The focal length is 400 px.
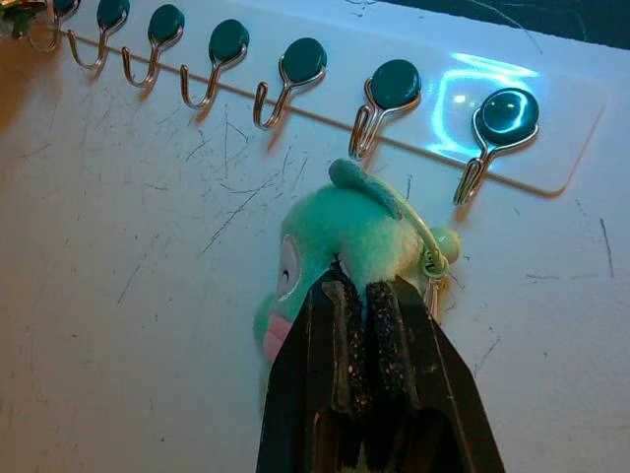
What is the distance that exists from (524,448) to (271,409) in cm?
9.9

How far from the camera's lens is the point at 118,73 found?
0.226 m

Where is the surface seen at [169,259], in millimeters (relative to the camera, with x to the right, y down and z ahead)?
(-69, 14, 189)

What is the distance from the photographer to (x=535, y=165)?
5.40 inches

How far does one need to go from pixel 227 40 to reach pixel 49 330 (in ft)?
0.582

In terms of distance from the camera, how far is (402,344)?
7.3 centimetres

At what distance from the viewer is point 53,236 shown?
0.223 meters

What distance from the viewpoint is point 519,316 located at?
130 mm

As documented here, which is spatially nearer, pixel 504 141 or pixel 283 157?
pixel 504 141

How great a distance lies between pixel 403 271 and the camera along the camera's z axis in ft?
0.327

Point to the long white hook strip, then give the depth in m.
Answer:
(551,149), 0.136 m

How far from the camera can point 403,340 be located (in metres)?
0.073

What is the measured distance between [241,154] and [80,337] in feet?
0.412

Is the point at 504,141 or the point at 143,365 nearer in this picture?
the point at 504,141

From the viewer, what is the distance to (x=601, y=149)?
131mm

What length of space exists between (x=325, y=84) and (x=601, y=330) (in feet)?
0.448

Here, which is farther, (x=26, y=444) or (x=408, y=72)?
(x=26, y=444)

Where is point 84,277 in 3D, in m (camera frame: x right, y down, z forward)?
(-0.122, 0.025, 0.209)
